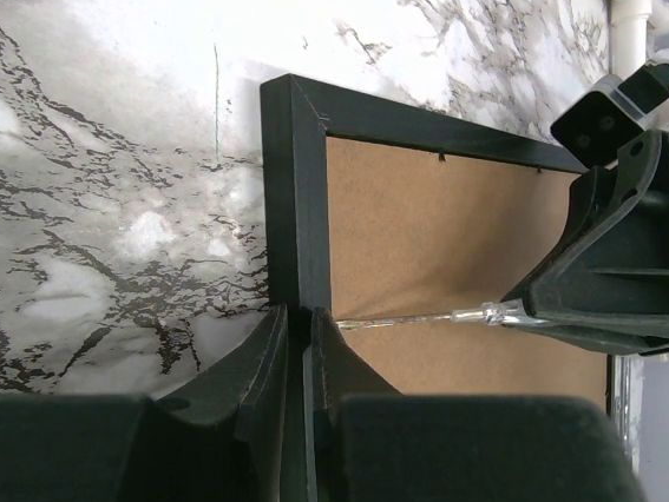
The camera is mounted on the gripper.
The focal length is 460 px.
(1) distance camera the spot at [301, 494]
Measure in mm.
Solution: The depth of the spot at [301, 494] is 154 mm.
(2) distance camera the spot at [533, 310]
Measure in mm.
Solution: The depth of the spot at [533, 310] is 187 mm.
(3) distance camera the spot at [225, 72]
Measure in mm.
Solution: The depth of the spot at [225, 72] is 141 mm.
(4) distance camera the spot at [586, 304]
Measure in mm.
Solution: The depth of the spot at [586, 304] is 195 mm.
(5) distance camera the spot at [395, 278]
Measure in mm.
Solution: The depth of the spot at [395, 278] is 192 mm.
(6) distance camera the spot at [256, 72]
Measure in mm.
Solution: The depth of the spot at [256, 72] is 150 mm.
